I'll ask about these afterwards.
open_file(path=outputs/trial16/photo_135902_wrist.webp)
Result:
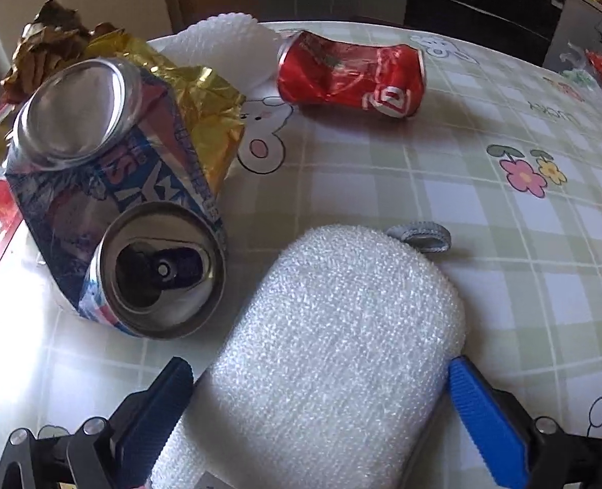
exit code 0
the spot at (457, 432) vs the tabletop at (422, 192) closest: the spot at (457, 432)
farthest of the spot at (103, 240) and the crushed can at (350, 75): the crushed can at (350, 75)
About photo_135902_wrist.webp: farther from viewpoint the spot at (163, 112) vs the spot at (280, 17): the spot at (280, 17)
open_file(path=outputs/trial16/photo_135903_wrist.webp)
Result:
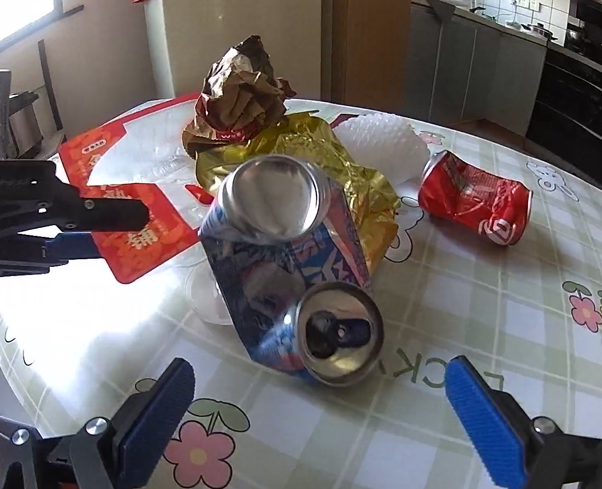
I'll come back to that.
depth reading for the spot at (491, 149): 397 mm
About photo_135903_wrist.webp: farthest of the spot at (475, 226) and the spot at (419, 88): the spot at (419, 88)
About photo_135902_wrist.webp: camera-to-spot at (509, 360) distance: 113 mm
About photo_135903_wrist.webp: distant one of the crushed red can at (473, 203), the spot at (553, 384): the crushed red can at (473, 203)
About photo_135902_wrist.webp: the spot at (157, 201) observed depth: 116 mm
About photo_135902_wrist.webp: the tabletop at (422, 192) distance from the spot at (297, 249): 85 mm
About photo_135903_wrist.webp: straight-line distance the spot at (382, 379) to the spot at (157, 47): 1001 mm
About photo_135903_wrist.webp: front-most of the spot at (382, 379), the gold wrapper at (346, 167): the spot at (382, 379)
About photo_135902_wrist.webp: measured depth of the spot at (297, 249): 134 mm
